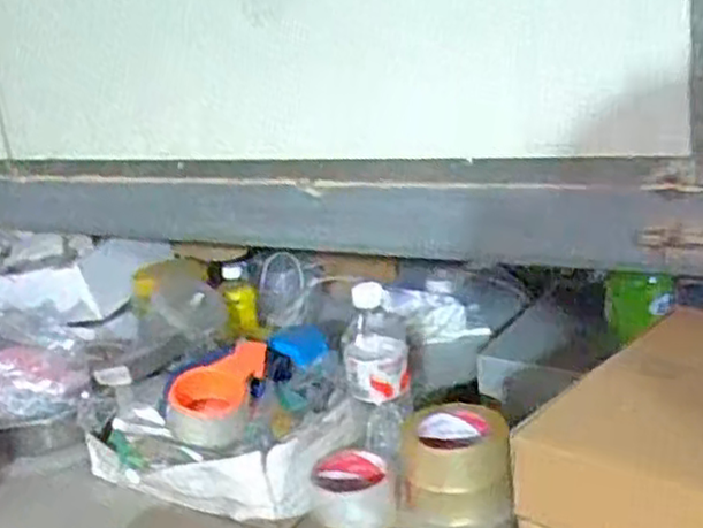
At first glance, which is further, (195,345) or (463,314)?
(463,314)

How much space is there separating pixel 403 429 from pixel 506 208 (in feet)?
0.920

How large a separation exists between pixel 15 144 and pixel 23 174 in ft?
0.182

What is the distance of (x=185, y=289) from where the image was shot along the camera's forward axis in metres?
1.258

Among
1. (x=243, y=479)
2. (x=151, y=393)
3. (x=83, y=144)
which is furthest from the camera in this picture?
(x=83, y=144)

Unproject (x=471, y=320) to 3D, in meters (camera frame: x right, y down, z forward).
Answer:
(0.196, 0.092, 1.406)

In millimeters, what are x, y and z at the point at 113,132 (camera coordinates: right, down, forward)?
(-319, -176, 1135)

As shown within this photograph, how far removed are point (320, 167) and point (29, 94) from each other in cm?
45.9

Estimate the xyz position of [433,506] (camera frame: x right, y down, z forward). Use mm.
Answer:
(85, 252, 891)

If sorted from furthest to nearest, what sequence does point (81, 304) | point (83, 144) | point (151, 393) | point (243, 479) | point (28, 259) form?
point (28, 259) → point (81, 304) → point (83, 144) → point (151, 393) → point (243, 479)

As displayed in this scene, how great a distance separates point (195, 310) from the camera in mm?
1239

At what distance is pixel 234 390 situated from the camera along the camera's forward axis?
96.8 centimetres

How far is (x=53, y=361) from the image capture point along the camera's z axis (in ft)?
3.910

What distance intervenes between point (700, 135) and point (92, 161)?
0.781m

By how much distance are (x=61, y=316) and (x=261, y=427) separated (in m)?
0.576

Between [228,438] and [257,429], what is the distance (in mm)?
34

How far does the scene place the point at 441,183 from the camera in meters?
0.882

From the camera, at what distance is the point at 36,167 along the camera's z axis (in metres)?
1.245

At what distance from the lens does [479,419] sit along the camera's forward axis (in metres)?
0.958

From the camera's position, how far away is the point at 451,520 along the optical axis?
88.3cm

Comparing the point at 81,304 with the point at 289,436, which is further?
the point at 81,304

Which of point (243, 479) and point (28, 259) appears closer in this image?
point (243, 479)

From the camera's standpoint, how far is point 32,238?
1.514 m
